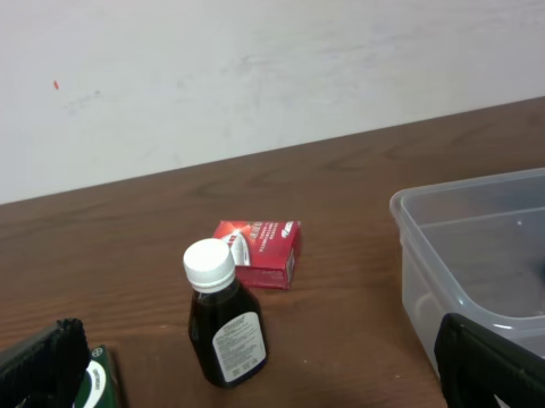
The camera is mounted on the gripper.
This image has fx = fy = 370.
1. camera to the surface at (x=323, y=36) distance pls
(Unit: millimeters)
About 537 millimeters.
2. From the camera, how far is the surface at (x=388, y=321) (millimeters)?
About 298 millimeters.
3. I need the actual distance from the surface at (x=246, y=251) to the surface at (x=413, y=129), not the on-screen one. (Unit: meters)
About 0.404 meters.
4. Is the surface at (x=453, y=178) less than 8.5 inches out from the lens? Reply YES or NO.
NO.
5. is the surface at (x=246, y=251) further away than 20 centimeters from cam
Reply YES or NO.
YES.
